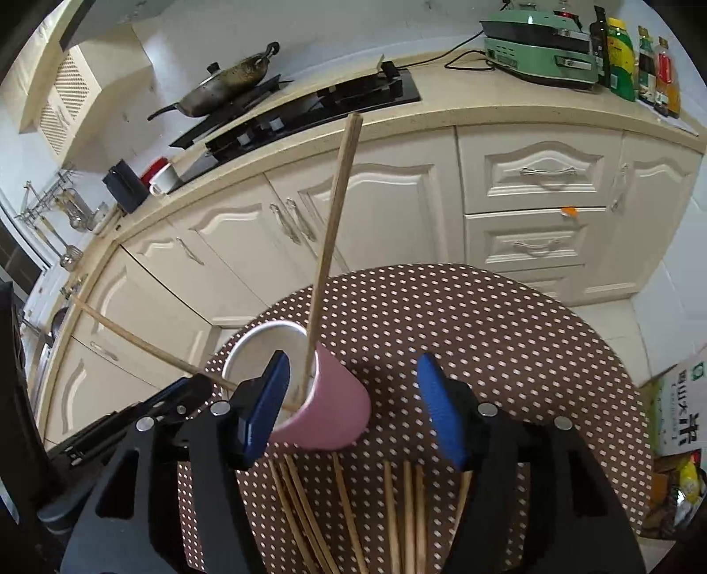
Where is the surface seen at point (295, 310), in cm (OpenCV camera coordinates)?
(-7.1, 2.8, 33.3)

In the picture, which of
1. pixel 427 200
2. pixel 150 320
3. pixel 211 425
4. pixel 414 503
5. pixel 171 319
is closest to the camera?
pixel 211 425

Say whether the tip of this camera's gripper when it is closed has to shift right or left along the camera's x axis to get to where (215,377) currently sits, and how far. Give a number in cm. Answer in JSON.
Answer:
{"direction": "left", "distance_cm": 9.6}

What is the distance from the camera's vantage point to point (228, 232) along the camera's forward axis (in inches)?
27.76

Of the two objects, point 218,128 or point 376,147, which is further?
point 218,128

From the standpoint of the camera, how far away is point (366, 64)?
49.3 cm

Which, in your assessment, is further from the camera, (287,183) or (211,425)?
(287,183)

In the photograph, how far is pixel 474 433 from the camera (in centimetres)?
6.5

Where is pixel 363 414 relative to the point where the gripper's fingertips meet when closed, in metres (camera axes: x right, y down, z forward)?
(0.008, 0.072, 0.086)

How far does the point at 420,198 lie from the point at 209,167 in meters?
0.556

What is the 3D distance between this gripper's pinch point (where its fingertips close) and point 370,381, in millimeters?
131

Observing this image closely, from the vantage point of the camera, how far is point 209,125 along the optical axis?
1.816 ft

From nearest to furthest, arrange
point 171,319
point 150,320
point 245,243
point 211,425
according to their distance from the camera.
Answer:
point 211,425 < point 245,243 < point 150,320 < point 171,319

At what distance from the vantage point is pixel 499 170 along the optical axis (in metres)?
0.452

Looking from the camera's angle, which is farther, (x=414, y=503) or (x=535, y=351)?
(x=535, y=351)

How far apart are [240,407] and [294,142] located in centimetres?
52.5

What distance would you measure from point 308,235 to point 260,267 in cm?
23.6

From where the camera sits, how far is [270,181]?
55.0 centimetres

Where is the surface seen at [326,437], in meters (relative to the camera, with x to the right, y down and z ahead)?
(-0.019, 0.109, 0.178)

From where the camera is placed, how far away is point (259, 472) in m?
0.220

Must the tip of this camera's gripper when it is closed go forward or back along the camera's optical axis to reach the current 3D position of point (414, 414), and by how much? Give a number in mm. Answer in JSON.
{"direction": "forward", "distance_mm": 86}

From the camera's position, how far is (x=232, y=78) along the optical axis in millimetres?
509

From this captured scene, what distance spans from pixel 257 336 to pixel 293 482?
0.152 meters

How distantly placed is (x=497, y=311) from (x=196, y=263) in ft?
3.018

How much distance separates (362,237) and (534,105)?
49.9cm

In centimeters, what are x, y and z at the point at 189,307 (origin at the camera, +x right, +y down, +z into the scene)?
(-79.7, 9.3, 115.5)

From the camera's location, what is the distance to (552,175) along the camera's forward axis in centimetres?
42.3
